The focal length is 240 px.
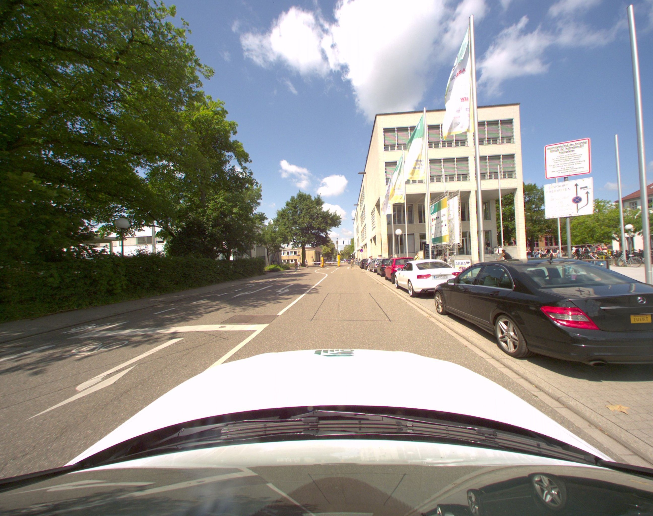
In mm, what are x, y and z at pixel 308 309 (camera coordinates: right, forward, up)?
(-700, 7759, -1662)

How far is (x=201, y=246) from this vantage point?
1835 centimetres

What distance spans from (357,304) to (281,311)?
2674 mm

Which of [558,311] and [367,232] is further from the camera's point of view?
[367,232]

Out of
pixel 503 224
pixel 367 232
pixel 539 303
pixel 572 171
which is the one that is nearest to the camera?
pixel 539 303

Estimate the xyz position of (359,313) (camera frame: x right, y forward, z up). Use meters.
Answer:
(0.82, 7.05, -1.62)

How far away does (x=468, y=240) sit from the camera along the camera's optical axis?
1379 inches

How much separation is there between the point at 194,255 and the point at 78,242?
372 inches

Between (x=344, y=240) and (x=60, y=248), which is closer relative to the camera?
(x=60, y=248)

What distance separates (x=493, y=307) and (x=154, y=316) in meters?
9.68

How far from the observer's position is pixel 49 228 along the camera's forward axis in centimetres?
842

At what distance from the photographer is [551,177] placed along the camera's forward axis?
213 inches

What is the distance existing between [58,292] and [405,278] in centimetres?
1295

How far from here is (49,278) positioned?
8372mm

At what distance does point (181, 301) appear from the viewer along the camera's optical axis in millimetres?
11618

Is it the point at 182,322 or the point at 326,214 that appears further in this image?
the point at 326,214

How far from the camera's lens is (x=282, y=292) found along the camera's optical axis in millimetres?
12449

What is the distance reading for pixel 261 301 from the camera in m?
9.83

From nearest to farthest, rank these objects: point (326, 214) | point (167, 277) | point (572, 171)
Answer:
point (572, 171), point (167, 277), point (326, 214)

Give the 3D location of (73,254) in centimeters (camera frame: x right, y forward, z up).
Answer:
(-978, 927, 6)

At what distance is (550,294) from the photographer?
10.5ft

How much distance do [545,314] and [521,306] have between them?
0.48m

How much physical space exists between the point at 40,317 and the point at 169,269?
5781mm
